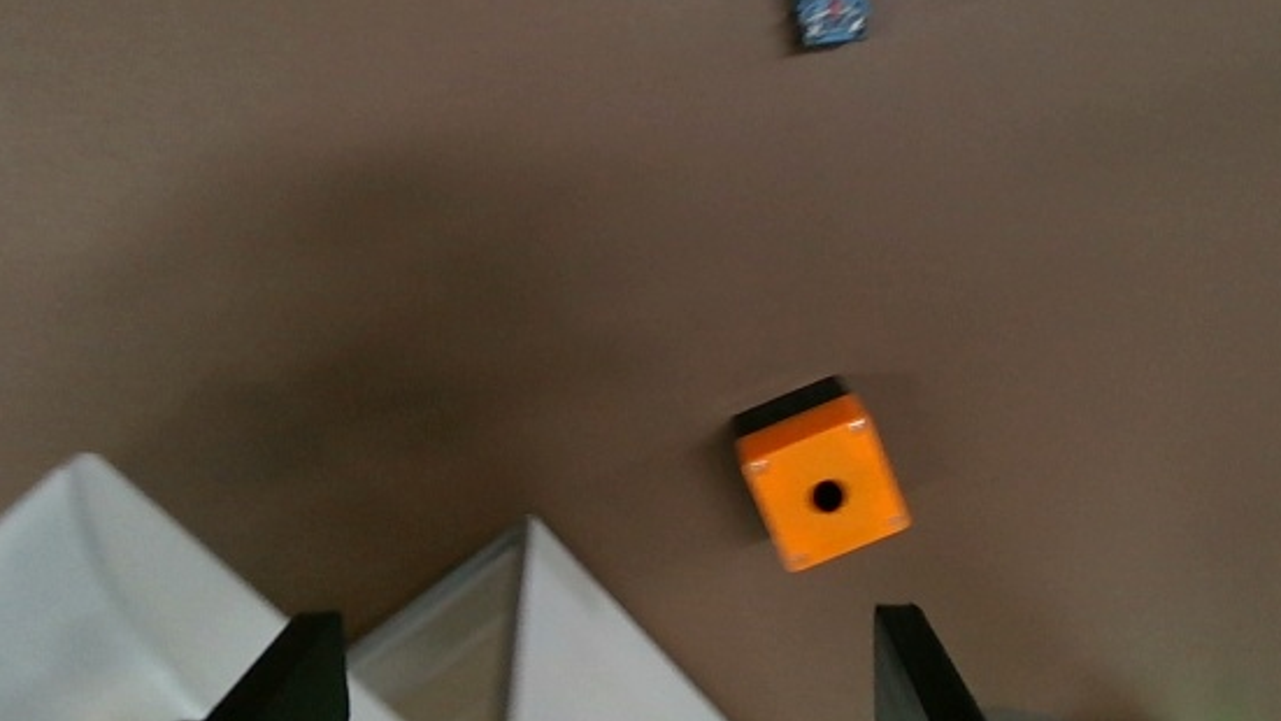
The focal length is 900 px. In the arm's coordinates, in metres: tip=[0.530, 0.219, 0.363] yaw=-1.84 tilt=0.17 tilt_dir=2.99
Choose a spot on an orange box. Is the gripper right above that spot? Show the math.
Orange box: at (812, 457)
Spot straight below the gripper: (631, 219)
Gap right in the picture ≈ 0.098 m
Gap up in the picture ≈ -0.125 m
Picture right, in the arm's axes = (cos(yaw), sin(yaw)) = (cos(-1.84), sin(-1.84)) = (-0.266, -0.964)
Picture up, in the arm's axes = (-sin(yaw), cos(yaw)) = (0.964, -0.266)
Move = gap right × picture right + gap up × picture up = 0.098 × (-0.266, -0.964) + (-0.125) × (0.964, -0.266) = (-0.147, -0.061) m
New position = tip + move = (0.530, 0.219) + (-0.147, -0.061) = (0.383, 0.158) m
Distance to move = √((-0.147)² + (-0.061)²) = 0.159 m
Lined up (within 0.02 m)? 0.159 ≥ 0.02, so no
